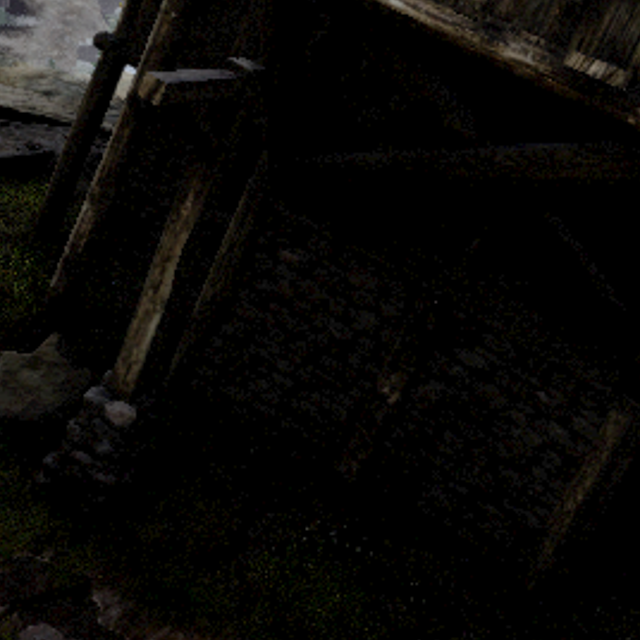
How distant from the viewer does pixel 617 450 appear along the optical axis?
27.3 feet

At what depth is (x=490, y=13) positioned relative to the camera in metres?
5.71

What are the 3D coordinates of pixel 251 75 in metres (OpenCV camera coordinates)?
(-0.59, -2.17, 6.46)

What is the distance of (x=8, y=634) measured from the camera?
257 inches

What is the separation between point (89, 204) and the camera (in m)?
10.6

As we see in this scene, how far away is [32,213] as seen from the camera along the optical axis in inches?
644

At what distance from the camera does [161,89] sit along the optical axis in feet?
17.8

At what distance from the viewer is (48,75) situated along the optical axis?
25900 mm

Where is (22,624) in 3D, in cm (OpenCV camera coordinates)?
(-230, 229, 680)

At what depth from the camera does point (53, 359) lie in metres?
9.73

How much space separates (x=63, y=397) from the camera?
9501mm
